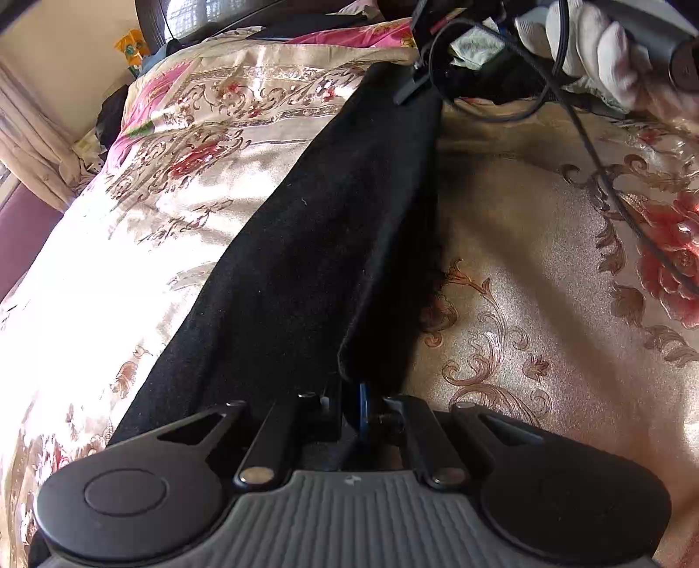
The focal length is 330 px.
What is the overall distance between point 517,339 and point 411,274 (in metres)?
0.065

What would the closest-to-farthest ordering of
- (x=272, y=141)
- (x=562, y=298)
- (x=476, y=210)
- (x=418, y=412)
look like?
(x=418, y=412) → (x=562, y=298) → (x=476, y=210) → (x=272, y=141)

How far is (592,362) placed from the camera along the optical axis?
0.122m

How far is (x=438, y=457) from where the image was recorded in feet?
0.216

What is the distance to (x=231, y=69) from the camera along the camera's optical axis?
445mm

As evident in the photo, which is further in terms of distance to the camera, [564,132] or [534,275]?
[564,132]

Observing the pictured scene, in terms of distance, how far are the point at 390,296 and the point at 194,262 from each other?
0.204 meters

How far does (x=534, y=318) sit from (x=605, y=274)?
0.055 m

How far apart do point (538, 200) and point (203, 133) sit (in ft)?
1.678

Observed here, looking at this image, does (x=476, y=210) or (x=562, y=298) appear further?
(x=476, y=210)

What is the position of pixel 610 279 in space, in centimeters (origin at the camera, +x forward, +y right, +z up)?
(13.8, 14.0, 1.3)

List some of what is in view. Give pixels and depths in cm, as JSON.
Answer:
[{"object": "floral satin bedspread", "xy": [546, 271], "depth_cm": 15.6}]

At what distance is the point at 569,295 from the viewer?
14.4cm

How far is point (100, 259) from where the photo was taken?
0.362m

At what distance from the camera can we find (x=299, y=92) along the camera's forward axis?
14.95 inches

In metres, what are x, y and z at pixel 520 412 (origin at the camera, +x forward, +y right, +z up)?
(0.124, 0.072, -0.048)

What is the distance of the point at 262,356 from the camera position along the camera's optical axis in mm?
160

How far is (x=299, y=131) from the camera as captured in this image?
33.7cm
